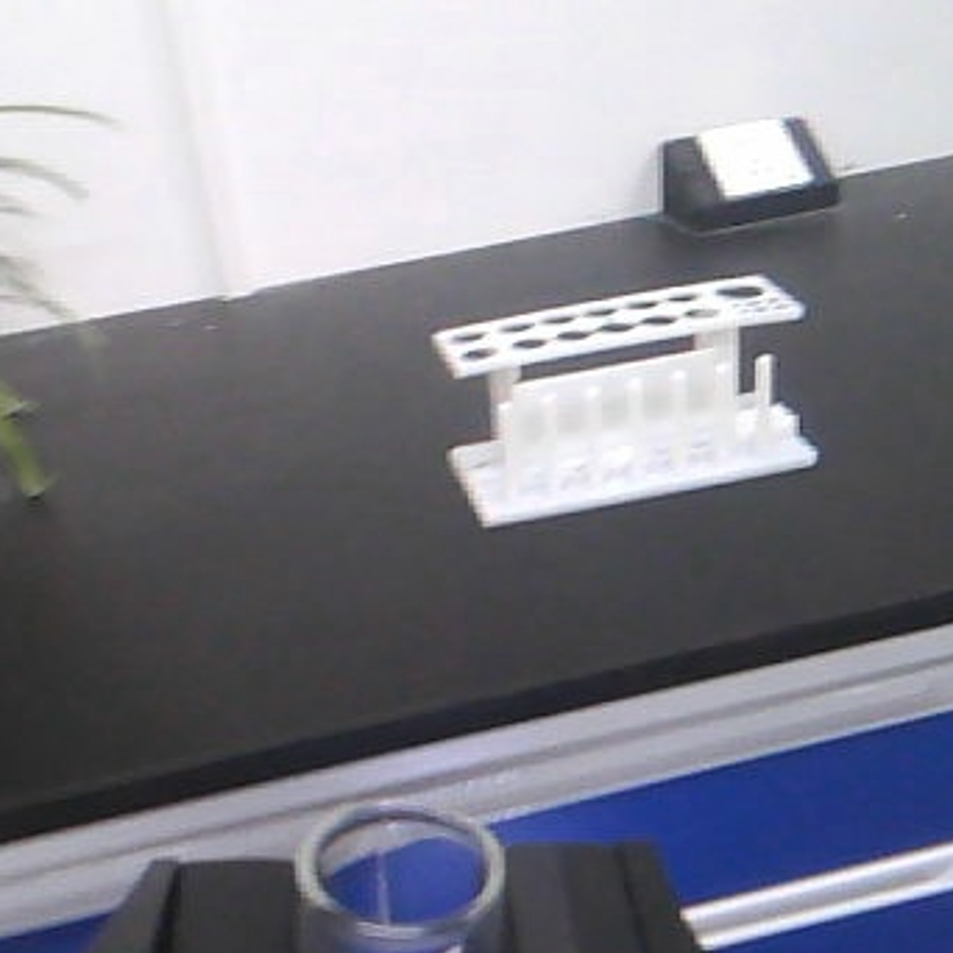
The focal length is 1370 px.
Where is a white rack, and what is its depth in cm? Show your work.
Position in the image: (636, 430)
Edges: (611, 300), (648, 494)
Apparent size = √((648 - 611)² + (494 - 300)²) = 197 px
Actual size ≈ 12.8 cm
Distance = focal length × actual size / apparent size = 1370 × 12.8 / 197 = 89.0 cm
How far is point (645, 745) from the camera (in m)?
0.762
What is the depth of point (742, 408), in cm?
89.1
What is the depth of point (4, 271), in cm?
122.7
